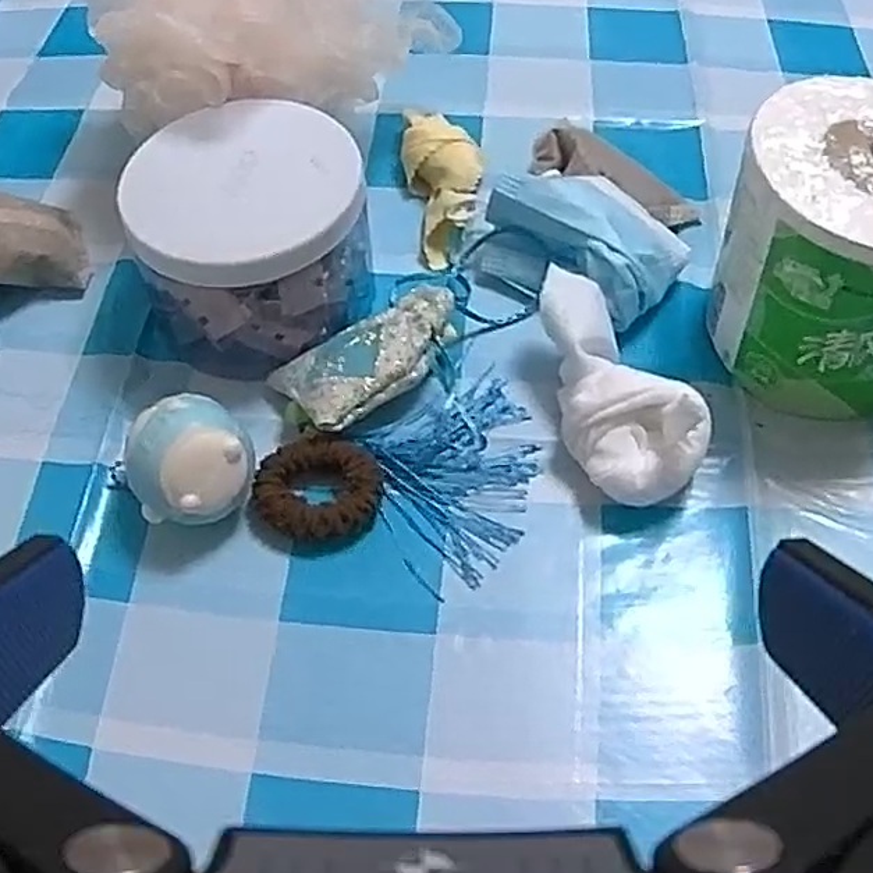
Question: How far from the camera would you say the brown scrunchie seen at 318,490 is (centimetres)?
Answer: Looks like 37.8 centimetres.

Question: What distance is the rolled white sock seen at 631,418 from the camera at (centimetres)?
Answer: I'd estimate 36.3 centimetres.

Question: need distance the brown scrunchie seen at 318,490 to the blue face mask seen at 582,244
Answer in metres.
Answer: 0.144 metres

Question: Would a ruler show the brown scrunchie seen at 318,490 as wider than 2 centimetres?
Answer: Yes.

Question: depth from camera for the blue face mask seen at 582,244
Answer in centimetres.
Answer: I'd say 41.7 centimetres.

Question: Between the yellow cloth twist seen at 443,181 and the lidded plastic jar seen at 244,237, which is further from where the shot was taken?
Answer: I think the yellow cloth twist.

